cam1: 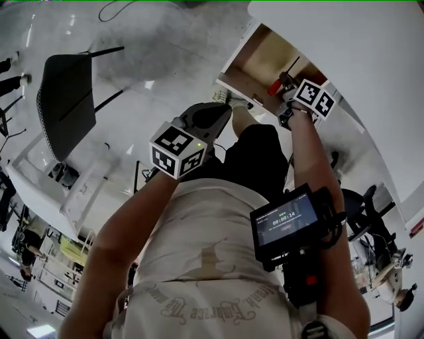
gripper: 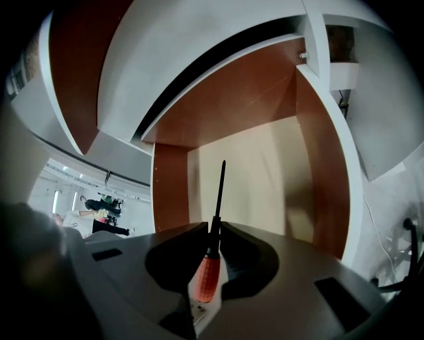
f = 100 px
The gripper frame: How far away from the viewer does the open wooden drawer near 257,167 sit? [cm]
Roughly 17.2 centimetres
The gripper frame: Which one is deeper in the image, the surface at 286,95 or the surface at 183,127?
The surface at 183,127
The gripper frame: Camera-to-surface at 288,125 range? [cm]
Roughly 13.9 centimetres
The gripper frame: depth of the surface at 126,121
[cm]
Roughly 11.9 centimetres
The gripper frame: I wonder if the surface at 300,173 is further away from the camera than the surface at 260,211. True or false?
False
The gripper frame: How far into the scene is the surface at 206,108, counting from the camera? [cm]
Roughly 12.8 centimetres
